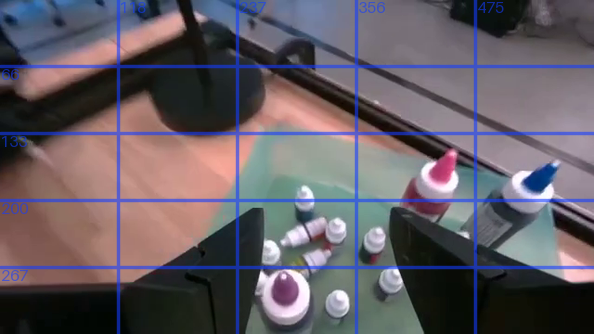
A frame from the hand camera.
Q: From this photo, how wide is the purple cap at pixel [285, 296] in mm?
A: around 15 mm
